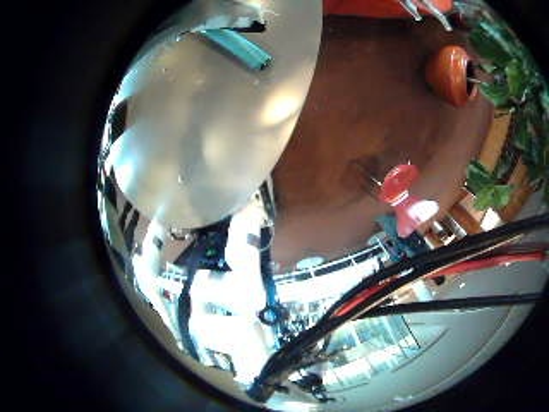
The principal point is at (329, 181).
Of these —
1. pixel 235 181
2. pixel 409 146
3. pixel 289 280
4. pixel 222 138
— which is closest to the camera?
pixel 222 138

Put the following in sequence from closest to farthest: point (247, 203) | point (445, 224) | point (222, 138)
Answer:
point (222, 138) < point (247, 203) < point (445, 224)

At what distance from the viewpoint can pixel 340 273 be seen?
287.6 cm

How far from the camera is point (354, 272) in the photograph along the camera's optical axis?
2.939m

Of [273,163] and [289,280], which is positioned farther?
[289,280]

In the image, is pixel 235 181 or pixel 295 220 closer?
pixel 235 181

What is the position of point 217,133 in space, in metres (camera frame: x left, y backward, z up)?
(0.223, -0.192, 0.096)

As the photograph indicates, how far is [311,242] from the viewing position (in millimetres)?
2049

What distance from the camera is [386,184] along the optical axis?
1061 mm

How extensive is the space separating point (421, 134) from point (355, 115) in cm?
104.9

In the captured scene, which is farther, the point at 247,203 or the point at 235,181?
the point at 247,203

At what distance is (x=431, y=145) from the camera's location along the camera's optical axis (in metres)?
1.618

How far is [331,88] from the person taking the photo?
0.858m

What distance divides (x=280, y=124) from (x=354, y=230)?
2.341 meters

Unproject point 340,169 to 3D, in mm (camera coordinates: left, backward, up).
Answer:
(-112, -1342, 130)

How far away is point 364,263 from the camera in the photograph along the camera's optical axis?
116.15 inches

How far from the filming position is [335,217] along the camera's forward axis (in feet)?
5.948

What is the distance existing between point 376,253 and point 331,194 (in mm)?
2663

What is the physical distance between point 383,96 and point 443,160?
6.846 feet

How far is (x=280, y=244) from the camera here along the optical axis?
181.1 cm

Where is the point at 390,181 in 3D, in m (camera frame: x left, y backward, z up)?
(-0.528, -1.062, 0.004)

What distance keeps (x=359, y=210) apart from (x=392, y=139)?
1.105m

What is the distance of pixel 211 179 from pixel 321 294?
165.16 inches
